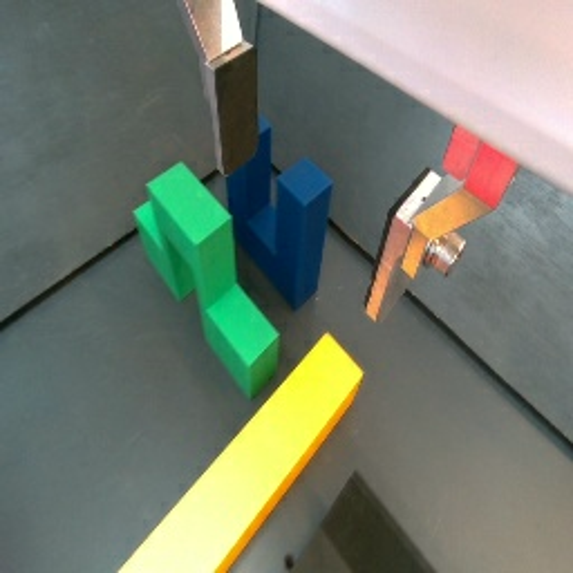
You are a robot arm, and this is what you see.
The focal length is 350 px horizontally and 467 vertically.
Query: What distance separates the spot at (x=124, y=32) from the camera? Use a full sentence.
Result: Seen from the camera, the spot at (x=124, y=32) lies at a depth of 34.3 cm.
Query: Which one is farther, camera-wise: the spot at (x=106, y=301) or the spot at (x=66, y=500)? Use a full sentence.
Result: Between the spot at (x=106, y=301) and the spot at (x=66, y=500), the more distant from the lens is the spot at (x=106, y=301).
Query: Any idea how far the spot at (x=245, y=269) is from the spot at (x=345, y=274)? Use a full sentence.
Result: The spot at (x=245, y=269) and the spot at (x=345, y=274) are 10.0 cm apart.
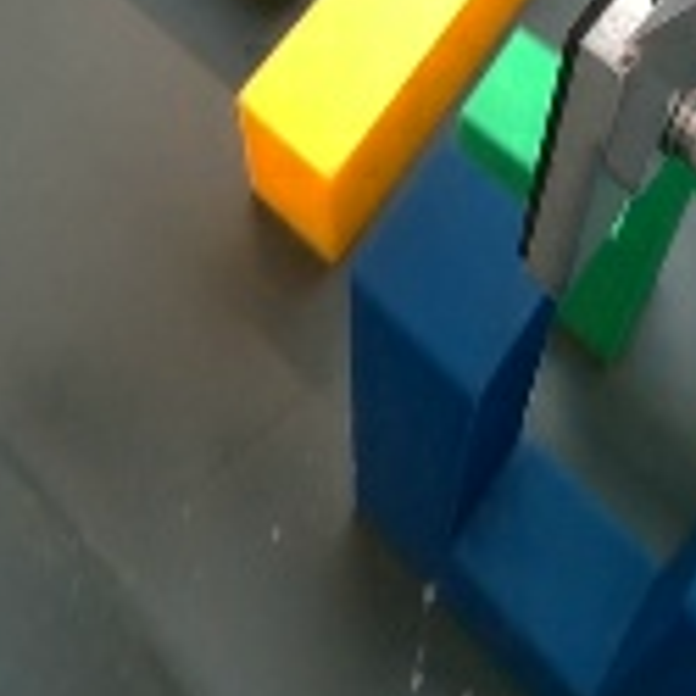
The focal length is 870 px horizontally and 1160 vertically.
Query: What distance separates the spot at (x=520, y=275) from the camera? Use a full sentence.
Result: Seen from the camera, the spot at (x=520, y=275) lies at a depth of 16.1 cm.
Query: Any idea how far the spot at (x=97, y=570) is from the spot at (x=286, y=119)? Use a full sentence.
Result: The spot at (x=97, y=570) and the spot at (x=286, y=119) are 11.0 cm apart.
